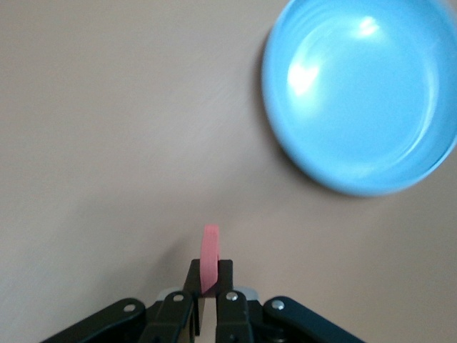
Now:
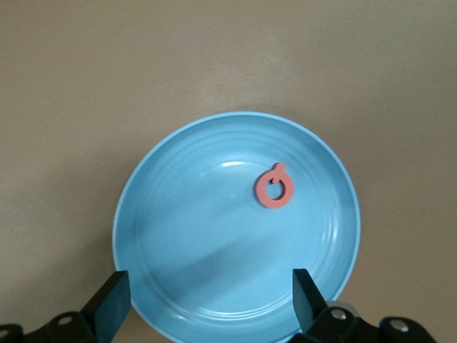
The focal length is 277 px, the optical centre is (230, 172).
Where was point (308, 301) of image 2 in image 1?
on the gripper
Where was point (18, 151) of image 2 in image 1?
[162, 42]
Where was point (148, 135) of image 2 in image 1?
[265, 15]
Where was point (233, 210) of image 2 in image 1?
[349, 69]
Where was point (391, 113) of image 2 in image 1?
out of view
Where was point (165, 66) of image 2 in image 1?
out of view
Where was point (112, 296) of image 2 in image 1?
on the gripper
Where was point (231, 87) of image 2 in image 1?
out of view
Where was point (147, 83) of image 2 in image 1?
out of view
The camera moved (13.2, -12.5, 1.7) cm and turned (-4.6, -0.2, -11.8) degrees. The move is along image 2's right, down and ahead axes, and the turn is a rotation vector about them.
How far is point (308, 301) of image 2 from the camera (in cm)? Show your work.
In image 1: it moves with the camera, so can't triangulate
Depth ≈ 11.8 cm
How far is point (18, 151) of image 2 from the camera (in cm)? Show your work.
In image 1: (162, 42)
Lens distortion: small
Without the rotation = (162, 42) rotated by (4.6, 0.2, 11.8) degrees = (192, 2)
Disparity in x = 192 - 18 = 174 px
Pixels from centre = 192 - 230 = -38 px
Depth = (focal length × move right - pixels from centre × move ahead) / disparity = (277 × 13.2 - (-38) × 1.7) / 174 = (3656.4 - (-64.6)) / 174 = 3721 / 174 = 21.4 cm
